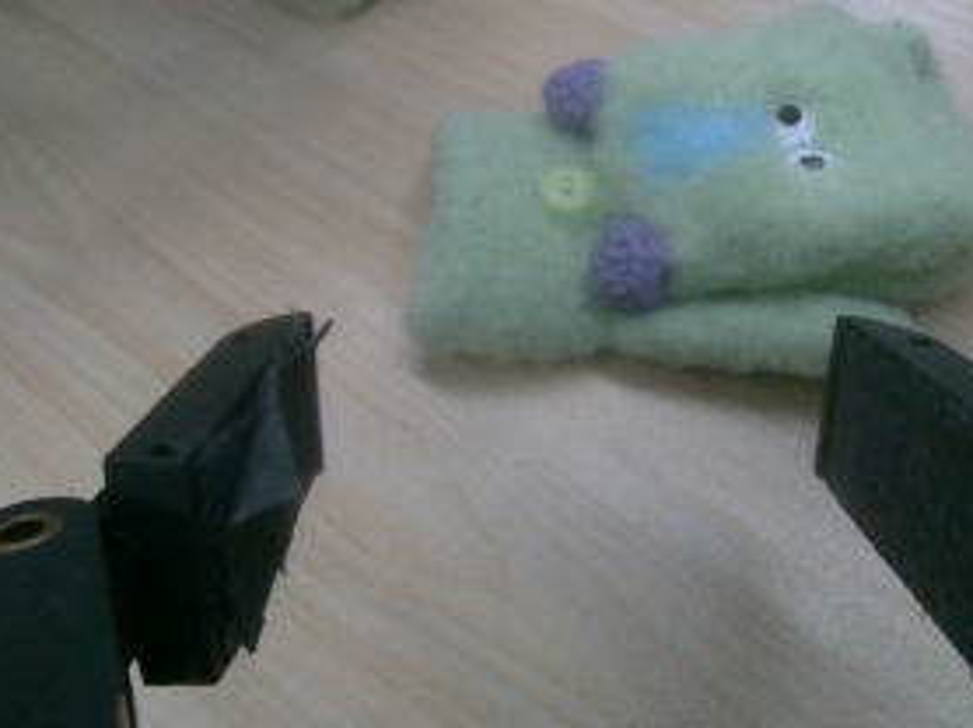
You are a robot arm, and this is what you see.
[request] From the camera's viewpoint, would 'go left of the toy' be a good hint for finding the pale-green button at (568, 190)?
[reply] yes
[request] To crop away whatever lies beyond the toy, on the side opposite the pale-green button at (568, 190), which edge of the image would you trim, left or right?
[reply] right
